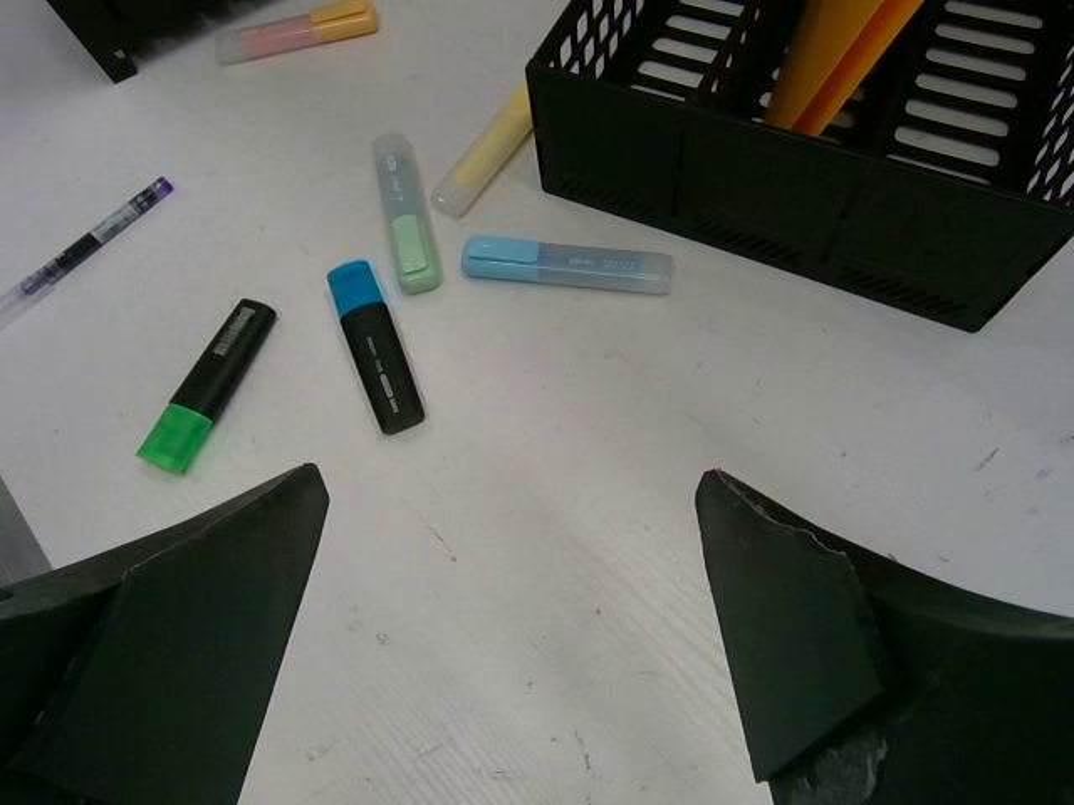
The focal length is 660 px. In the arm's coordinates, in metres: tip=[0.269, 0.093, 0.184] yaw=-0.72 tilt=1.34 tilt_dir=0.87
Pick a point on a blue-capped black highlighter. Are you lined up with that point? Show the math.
Blue-capped black highlighter: pixel (366, 322)
Where the gripper would land if lowered vertically: (555, 609)
Offset right in the image ≈ -0.100 m
Offset up in the image ≈ 0.148 m
Image right, in the arm's axes = (cos(yaw), sin(yaw)) = (cos(-0.72), sin(-0.72)) = (0.752, -0.659)
Image up, in the arm's axes = (-sin(yaw), cos(yaw)) = (0.659, 0.752)
Move = offset right * image right + offset up * image up = -0.100 * (0.752, -0.659) + 0.148 * (0.659, 0.752) = (0.022, 0.177) m
Goal = tip + move = (0.269, 0.093) + (0.022, 0.177) = (0.291, 0.270) m
Length of the move = sqrt(0.022^2 + 0.177^2) = 0.178 m
Lined up (within 0.02 m)? 0.178 >= 0.02, so no
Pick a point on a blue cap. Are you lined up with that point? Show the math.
Blue cap: pixel (353, 284)
Where the gripper would land if lowered vertically: (555, 609)
Offset right in the image ≈ -0.112 m
Offset up in the image ≈ 0.173 m
Image right, in the arm's axes = (cos(yaw), sin(yaw)) = (cos(-0.72), sin(-0.72)) = (0.752, -0.659)
Image up, in the arm's axes = (-sin(yaw), cos(yaw)) = (0.659, 0.752)
Move = offset right * image right + offset up * image up = -0.112 * (0.752, -0.659) + 0.173 * (0.659, 0.752) = (0.030, 0.204) m
Goal = tip + move = (0.269, 0.093) + (0.030, 0.204) = (0.299, 0.297) m
Length of the move = sqrt(0.030^2 + 0.204^2) = 0.206 m
Lined up (within 0.02 m)? 0.206 >= 0.02, so no
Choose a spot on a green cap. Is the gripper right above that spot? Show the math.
Green cap: pixel (180, 431)
Where the gripper would land if lowered vertically: (555, 609)
Offset right in the image ≈ -0.195 m
Offset up in the image ≈ 0.088 m
Image right, in the arm's axes = (cos(yaw), sin(yaw)) = (cos(-0.72), sin(-0.72)) = (0.752, -0.659)
Image up, in the arm's axes = (-sin(yaw), cos(yaw)) = (0.659, 0.752)
Move = offset right * image right + offset up * image up = -0.195 * (0.752, -0.659) + 0.088 * (0.659, 0.752) = (-0.089, 0.195) m
Goal = tip + move = (0.269, 0.093) + (-0.089, 0.195) = (0.180, 0.288) m
Length of the move = sqrt((-0.089)^2 + 0.195^2) = 0.214 m
Lined up (within 0.02 m)? 0.214 >= 0.02, so no
